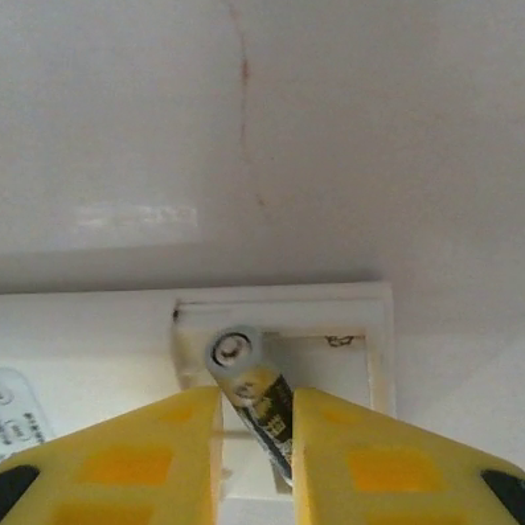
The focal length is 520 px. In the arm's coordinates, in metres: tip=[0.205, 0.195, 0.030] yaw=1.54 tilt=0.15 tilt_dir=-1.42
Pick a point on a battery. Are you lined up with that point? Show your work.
Battery: pixel (255, 389)
Spot straight below the gripper: (257, 411)
Gap right in the image ≈ 0.000 m
Gap up in the image ≈ 0.007 m
Image right, in the arm's axes = (cos(yaw), sin(yaw)) = (cos(1.54), sin(1.54)) = (0.031, 1.000)
Image up, in the arm's axes = (-sin(yaw), cos(yaw)) = (-1.000, 0.031)
Move = gap right * image right + gap up * image up = 0.000 * (0.031, 1.000) + 0.007 * (-1.000, 0.031) = (-0.007, 0.000) m
New position = tip + move = (0.205, 0.195) + (-0.007, 0.000) = (0.198, 0.195) m
Distance to move = sqrt((-0.007)^2 + 0.000^2) = 0.007 m
Lined up (within 0.02 m)? 0.007 < 0.02, so yes
